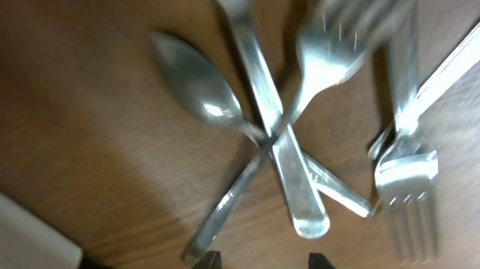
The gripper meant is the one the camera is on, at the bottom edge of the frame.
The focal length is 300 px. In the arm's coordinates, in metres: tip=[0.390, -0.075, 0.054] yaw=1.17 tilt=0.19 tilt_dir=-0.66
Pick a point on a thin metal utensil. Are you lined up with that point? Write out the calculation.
Thin metal utensil: at (405, 173)
Where the gripper would land: (268, 155)
Offset right in the picture ≈ 0.068 m
Offset up in the picture ≈ -0.007 m
Picture right, in the arm's axes = (cos(yaw), sin(yaw)) = (cos(1.17), sin(1.17)) = (0.390, 0.921)
Picture up, in the arm's axes = (-sin(yaw), cos(yaw)) = (-0.921, 0.390)
Move = offset right * picture right + offset up * picture up = 0.068 * (0.390, 0.921) + (-0.007) * (-0.921, 0.390) = (0.033, 0.060) m
New position = tip + move = (0.390, -0.075) + (0.033, 0.060) = (0.423, -0.015) m
Distance to move = sqrt(0.033^2 + 0.060^2) = 0.068 m
Lined up (within 0.02 m)? 0.068 >= 0.02, so no
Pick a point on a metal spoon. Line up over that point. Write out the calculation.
Metal spoon: at (197, 84)
Where the gripper would land: (268, 155)
Offset right in the picture ≈ -0.031 m
Offset up in the picture ≈ 0.037 m
Picture right, in the arm's axes = (cos(yaw), sin(yaw)) = (cos(1.17), sin(1.17)) = (0.390, 0.921)
Picture up, in the arm's axes = (-sin(yaw), cos(yaw)) = (-0.921, 0.390)
Move = offset right * picture right + offset up * picture up = -0.031 * (0.390, 0.921) + 0.037 * (-0.921, 0.390) = (-0.046, -0.014) m
New position = tip + move = (0.390, -0.075) + (-0.046, -0.014) = (0.344, -0.089) m
Distance to move = sqrt((-0.046)^2 + (-0.014)^2) = 0.048 m
Lined up to begin with (within 0.02 m)? 0.048 >= 0.02, so no
